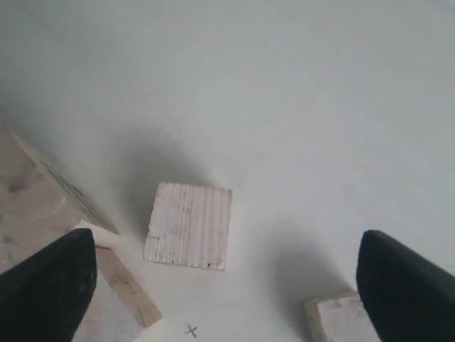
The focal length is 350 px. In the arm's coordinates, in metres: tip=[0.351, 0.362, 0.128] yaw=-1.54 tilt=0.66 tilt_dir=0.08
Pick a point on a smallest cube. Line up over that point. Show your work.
Smallest cube: at (334, 319)
Going straight down, the gripper lands at: (228, 258)
Gap right in the picture ≈ 0.064 m
Gap up in the picture ≈ -0.035 m
Picture right, in the arm's axes = (cos(yaw), sin(yaw)) = (cos(-1.54), sin(-1.54)) = (0.031, -1.000)
Picture up, in the arm's axes = (-sin(yaw), cos(yaw)) = (1.000, 0.031)
Move = gap right * picture right + gap up * picture up = 0.064 * (0.031, -1.000) + (-0.035) * (1.000, 0.031) = (-0.033, -0.065) m
Goal = tip + move = (0.351, 0.362) + (-0.033, -0.065) = (0.318, 0.297) m
Length of the move = sqrt((-0.033)^2 + (-0.065)^2) = 0.073 m
Lined up before the move (within 0.02 m)? 0.073 >= 0.02, so no
